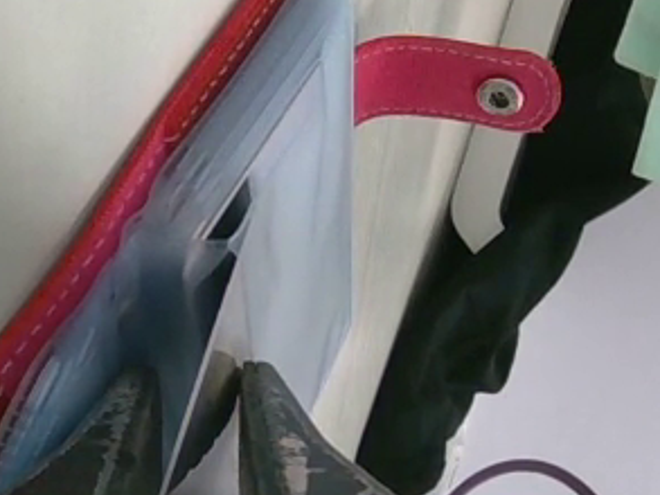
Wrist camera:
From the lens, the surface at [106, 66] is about 116 mm away.
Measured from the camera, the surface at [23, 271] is 110 mm away.
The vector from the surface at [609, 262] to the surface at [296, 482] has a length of 605 mm.
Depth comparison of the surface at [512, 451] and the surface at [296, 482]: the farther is the surface at [512, 451].
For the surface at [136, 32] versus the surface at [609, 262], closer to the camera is the surface at [136, 32].
